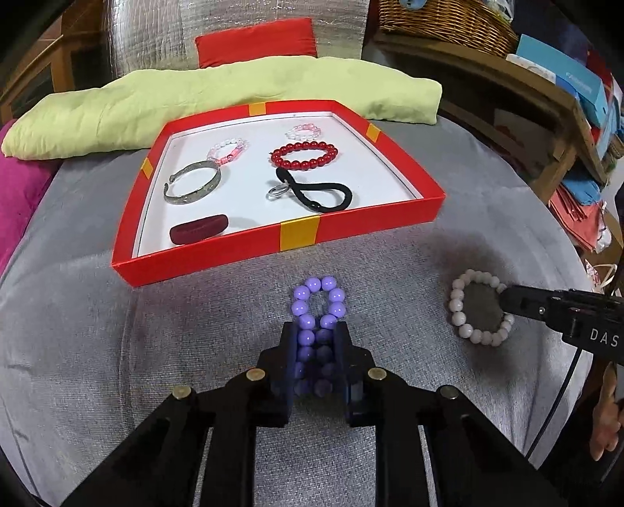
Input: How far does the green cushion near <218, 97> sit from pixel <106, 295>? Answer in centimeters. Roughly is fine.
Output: 30 cm
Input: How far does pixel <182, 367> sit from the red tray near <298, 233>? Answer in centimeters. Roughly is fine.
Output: 11 cm
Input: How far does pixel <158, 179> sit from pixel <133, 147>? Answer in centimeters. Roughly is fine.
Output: 14 cm
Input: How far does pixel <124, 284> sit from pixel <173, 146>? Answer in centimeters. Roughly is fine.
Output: 22 cm
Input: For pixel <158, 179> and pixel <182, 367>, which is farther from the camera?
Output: pixel <158, 179>
